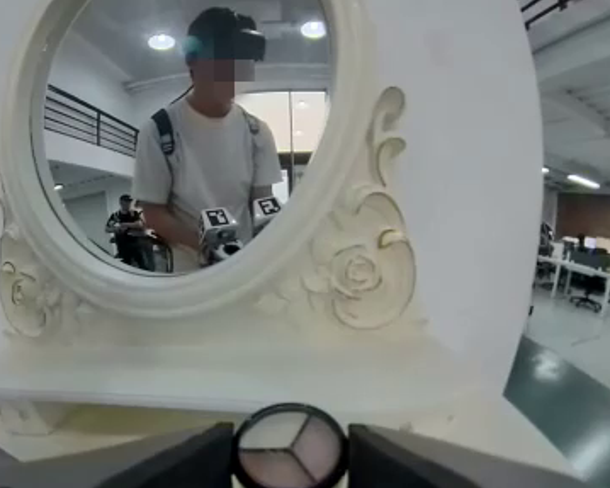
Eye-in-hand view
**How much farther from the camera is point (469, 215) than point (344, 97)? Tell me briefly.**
Something like 7.0cm.

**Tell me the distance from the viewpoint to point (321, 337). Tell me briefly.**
Close to 32.4cm.

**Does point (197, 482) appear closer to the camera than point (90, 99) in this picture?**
Yes.

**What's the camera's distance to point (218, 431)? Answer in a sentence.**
It's 7.7cm away.

